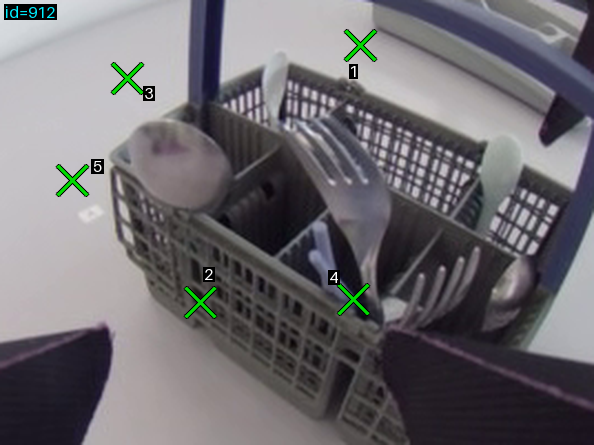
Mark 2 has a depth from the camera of 28 cm.
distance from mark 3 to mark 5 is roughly 19 cm
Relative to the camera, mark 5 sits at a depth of 41 cm.
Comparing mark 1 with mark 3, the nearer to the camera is mark 3.
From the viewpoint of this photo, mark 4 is 21 cm away.
